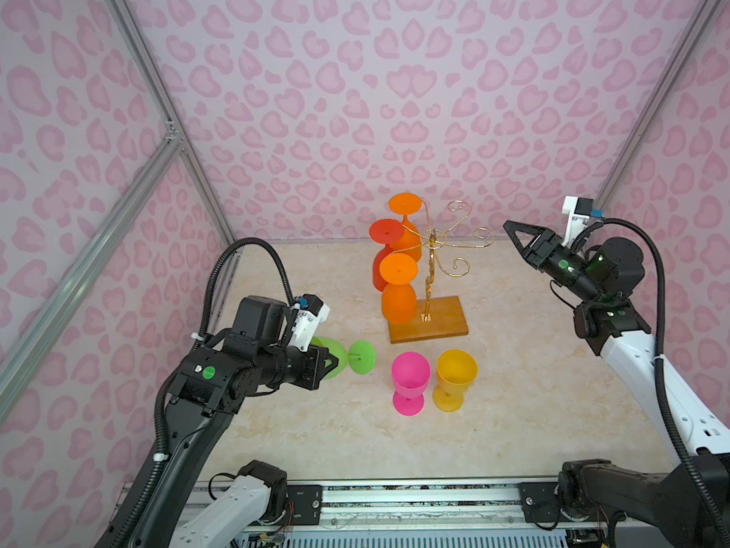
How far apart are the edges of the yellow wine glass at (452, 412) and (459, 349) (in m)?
0.19
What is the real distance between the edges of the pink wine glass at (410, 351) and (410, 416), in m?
0.19
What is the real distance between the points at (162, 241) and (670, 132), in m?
1.27
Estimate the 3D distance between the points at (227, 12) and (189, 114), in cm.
26.8
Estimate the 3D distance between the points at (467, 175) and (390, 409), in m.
0.68
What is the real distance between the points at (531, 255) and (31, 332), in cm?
80.9
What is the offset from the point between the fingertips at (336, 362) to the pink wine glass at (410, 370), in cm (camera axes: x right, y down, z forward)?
14.5, 5.4, 14.2
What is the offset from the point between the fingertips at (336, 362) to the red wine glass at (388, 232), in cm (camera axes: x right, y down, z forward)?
9.5, -25.0, 10.0
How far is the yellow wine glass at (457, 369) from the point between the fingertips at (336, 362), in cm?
28.1
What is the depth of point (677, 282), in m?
0.89
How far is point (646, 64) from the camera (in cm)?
85.3
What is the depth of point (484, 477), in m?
0.79
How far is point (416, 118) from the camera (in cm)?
95.4
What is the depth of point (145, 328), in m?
0.85
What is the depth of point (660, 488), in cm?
44.3
